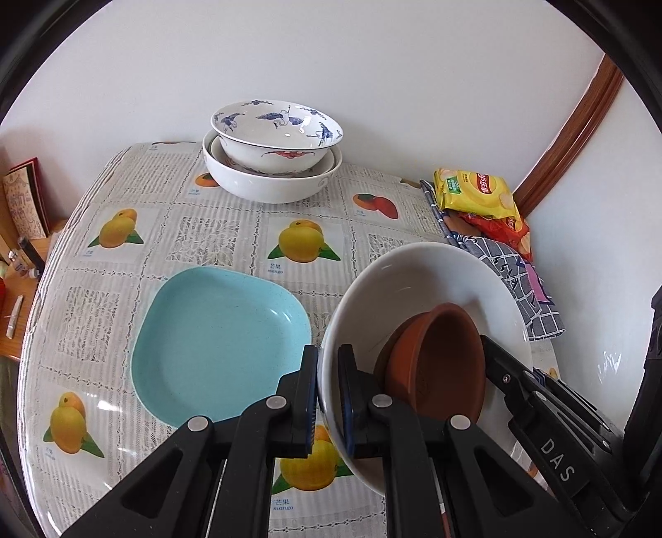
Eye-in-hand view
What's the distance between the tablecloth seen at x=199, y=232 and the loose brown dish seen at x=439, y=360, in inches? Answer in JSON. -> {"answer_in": 11.1}
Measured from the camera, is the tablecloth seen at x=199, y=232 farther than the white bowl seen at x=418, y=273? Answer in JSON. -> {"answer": true}
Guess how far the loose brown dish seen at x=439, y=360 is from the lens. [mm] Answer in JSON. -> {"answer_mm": 126}
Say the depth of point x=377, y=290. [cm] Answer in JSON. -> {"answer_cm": 11.6}
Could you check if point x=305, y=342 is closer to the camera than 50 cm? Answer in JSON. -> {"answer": true}
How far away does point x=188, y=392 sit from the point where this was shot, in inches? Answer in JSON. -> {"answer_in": 7.1}
